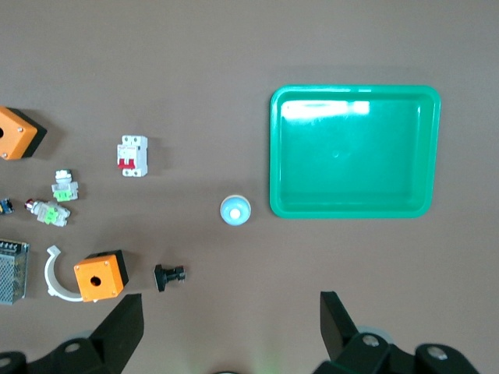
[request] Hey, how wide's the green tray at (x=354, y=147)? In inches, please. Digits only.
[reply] 13.1
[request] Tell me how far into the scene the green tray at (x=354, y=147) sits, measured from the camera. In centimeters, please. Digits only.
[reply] 62.3
